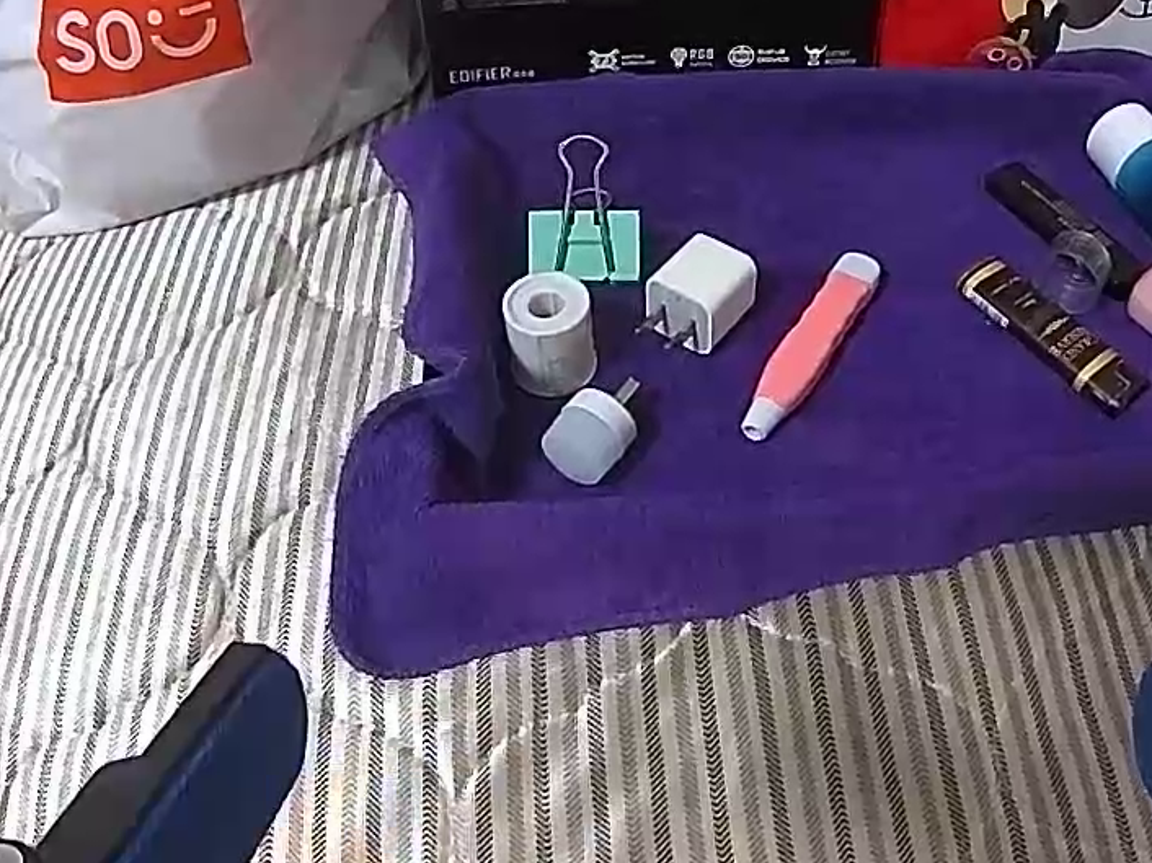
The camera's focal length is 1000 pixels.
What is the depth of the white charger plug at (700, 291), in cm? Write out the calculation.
Physical size ≈ 4.0 cm
Opposite edges: (661, 334), (740, 250)
Size in the image = √((740 − 661)² + (334 − 250)²) = 115 px
Distance from the camera = focal length × physical size ÷ size in the image = 1000 × 4.0 ÷ 115 = 34.8 cm
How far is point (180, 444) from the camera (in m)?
0.32
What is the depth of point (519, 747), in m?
0.26
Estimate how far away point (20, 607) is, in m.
0.27
